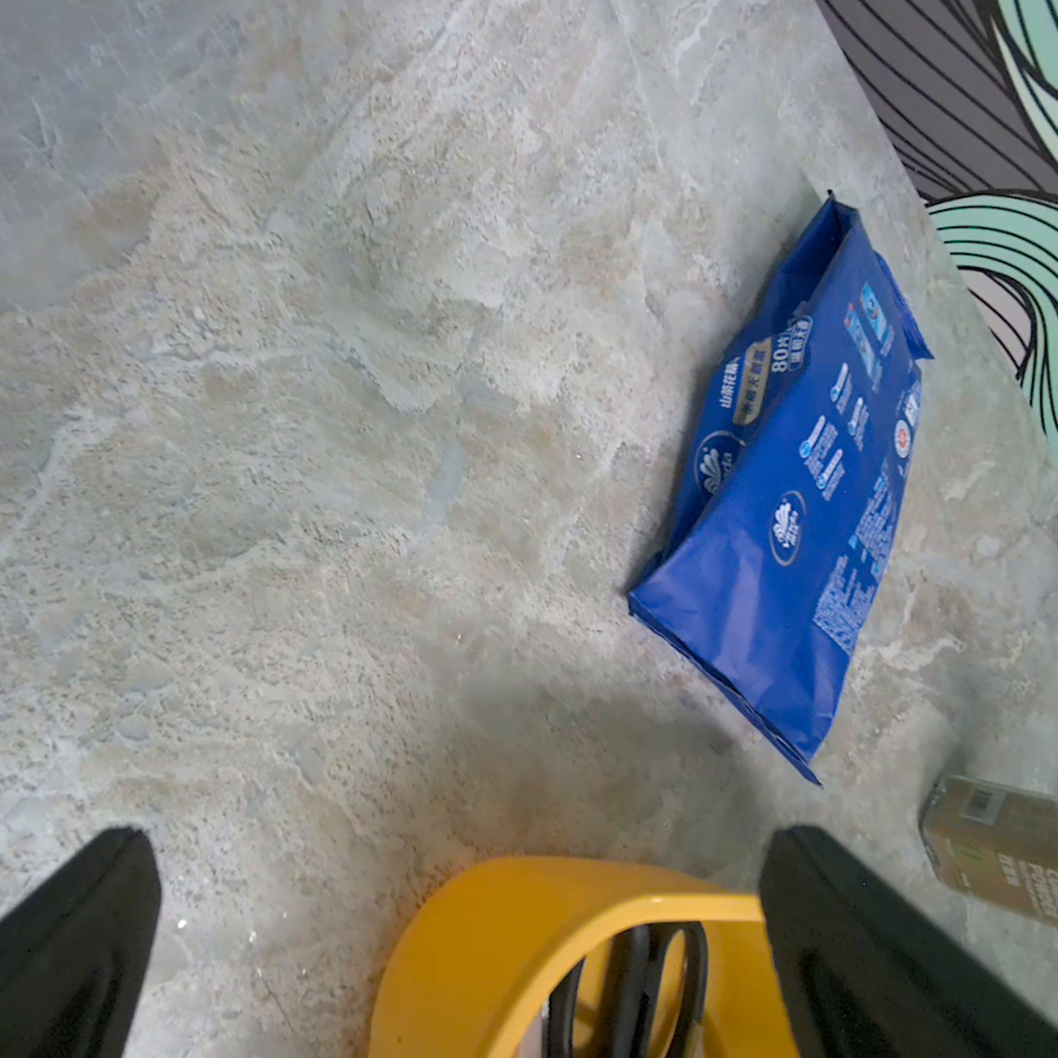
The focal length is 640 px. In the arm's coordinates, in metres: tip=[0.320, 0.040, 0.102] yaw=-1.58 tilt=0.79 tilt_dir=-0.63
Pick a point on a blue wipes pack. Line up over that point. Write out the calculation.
Blue wipes pack: pixel (755, 590)
Spot straight below the gripper: (284, 741)
Offset right in the image ≈ 0.171 m
Offset up in the image ≈ 0.039 m
Image right, in the arm's axes = (cos(yaw), sin(yaw)) = (cos(-1.58), sin(-1.58)) = (-0.009, -1.000)
Image up, in the arm's axes = (-sin(yaw), cos(yaw)) = (1.000, -0.009)
Move = offset right × image right + offset up × image up = 0.171 × (-0.009, -1.000) + 0.039 × (1.000, -0.009) = (0.037, -0.171) m
Goal = tip + move = (0.320, 0.040) + (0.037, -0.171) = (0.357, -0.131) m
Distance to move = √(0.037² + (-0.171)²) = 0.175 m
Lined up before moving (within 0.02 m)? 0.175 ≥ 0.02, so no
